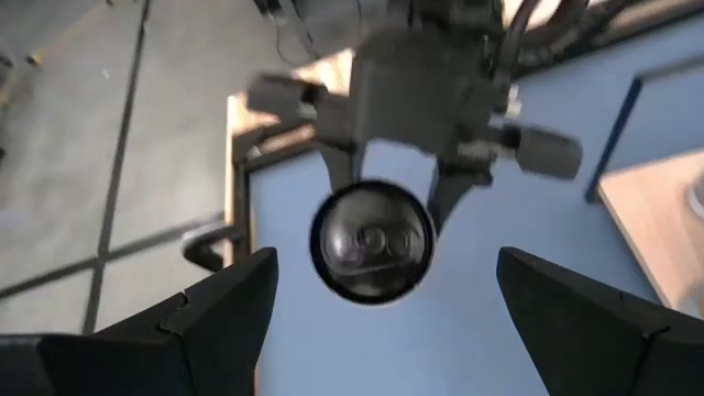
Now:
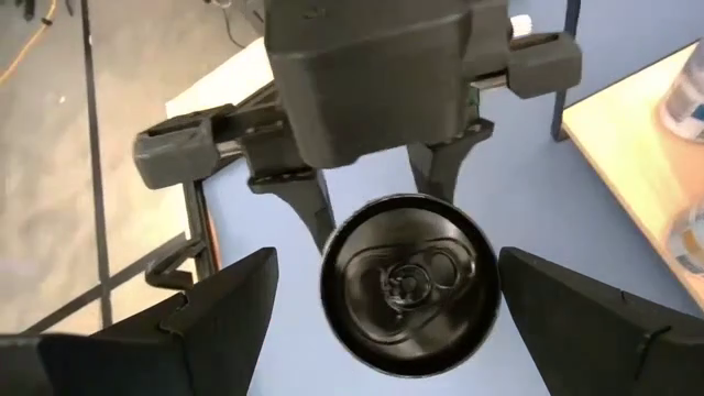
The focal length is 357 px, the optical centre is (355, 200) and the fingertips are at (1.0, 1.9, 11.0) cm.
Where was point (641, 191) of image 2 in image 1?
[663, 260]
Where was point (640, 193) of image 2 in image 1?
[662, 261]
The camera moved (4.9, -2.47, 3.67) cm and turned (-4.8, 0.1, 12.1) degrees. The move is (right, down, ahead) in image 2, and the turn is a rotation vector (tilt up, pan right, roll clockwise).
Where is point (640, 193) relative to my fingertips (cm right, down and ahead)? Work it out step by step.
In image 1: (662, 261)
Lens distortion: small
Without the rotation = (662, 261) rotated by (4.8, -0.1, -12.1) degrees = (663, 166)
Disparity in y = 166 - 193 = -27 px
Pixels from centre = 166 - 200 = -34 px
Depth = (focal length · move down - pixels from centre · move ahead) / disparity = (357 · (-2.47) - (-34) · 3.67) / (-27) = (-881.79 - (-124.78)) / (-27) = -757.01 / (-27) = 28.0 cm
Right of the camera ≈ 22.7 cm
Down from the camera ≈ -0.6 cm
Offset = (right, down, depth) - fingertips = (22.7, -0.6, 28.0) - (1.0, 1.9, 11.0) = (21.7, -2.5, 17.0) cm
If I closed now, would that point be between the fingertips? no
